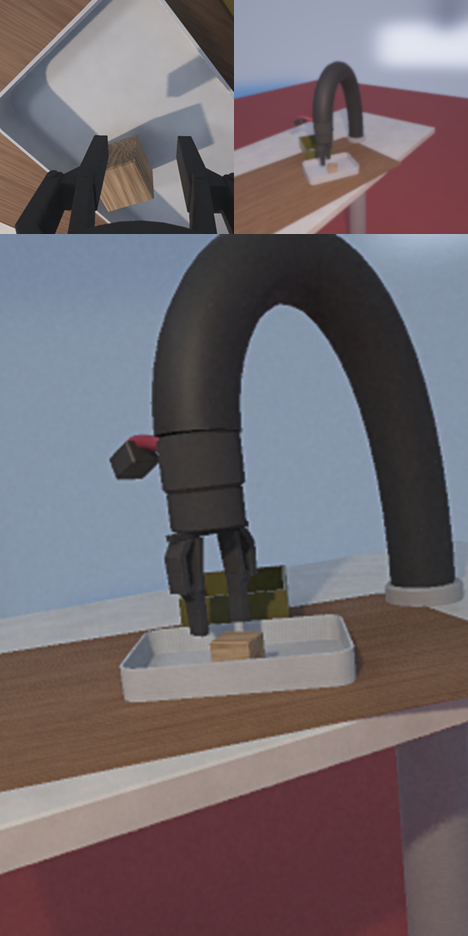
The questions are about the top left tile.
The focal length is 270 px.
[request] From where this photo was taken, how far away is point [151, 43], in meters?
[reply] 0.173 meters.
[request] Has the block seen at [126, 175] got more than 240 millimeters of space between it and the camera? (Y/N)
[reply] N.
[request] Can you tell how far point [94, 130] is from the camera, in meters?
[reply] 0.204 meters.
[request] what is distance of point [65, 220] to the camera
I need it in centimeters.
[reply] 25.0 centimeters.
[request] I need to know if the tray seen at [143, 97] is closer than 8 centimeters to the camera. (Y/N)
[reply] N.
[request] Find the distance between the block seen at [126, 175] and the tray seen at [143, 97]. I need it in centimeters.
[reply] 5.5 centimeters.
